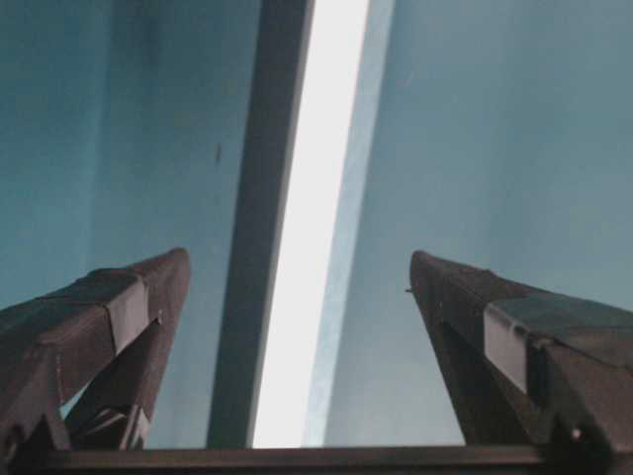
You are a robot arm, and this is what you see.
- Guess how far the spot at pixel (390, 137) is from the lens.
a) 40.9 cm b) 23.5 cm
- b)
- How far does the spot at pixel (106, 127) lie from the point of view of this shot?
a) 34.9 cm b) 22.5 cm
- b)
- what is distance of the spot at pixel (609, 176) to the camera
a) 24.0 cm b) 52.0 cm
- a)
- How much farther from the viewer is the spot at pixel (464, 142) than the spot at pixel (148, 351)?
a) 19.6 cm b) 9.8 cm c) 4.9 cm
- b)
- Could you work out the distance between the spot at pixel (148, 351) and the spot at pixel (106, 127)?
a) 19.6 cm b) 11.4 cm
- b)
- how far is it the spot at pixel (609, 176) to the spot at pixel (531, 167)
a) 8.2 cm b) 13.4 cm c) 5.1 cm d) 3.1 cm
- d)
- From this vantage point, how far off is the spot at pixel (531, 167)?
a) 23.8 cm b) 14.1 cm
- a)
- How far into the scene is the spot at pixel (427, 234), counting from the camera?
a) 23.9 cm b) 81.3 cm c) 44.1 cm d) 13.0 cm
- a)
